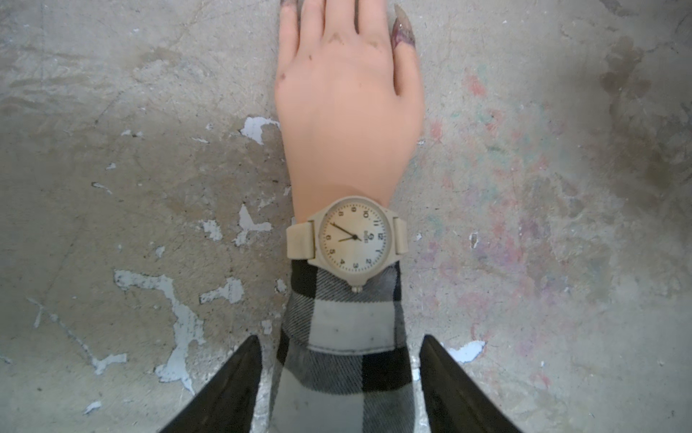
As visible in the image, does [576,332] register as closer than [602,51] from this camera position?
Yes

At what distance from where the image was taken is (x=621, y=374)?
163 millimetres

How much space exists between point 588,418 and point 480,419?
17.7cm

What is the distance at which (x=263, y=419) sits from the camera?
0.434 ft

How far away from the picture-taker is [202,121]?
15.0cm

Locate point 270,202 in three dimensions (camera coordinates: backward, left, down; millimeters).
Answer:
(-148, 44, -6)

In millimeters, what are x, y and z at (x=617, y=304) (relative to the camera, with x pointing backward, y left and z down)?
(-170, -193, 60)

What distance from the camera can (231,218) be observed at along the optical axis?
144mm

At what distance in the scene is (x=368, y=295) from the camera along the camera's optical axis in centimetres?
9.8

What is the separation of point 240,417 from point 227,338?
0.06 m

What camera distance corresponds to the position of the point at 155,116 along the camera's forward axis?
146mm

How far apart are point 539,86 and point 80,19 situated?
316mm

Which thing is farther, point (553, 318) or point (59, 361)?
point (553, 318)

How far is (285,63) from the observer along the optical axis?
13.8 cm

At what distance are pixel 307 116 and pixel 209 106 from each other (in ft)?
0.24

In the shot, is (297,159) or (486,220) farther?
(486,220)

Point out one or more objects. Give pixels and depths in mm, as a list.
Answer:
- checked sleeve (336, 397): 90 mm
- strap (300, 239): 103 mm
- table (112, 187): 138 mm
- watch (353, 237): 99 mm

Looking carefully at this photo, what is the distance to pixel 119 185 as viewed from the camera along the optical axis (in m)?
0.14
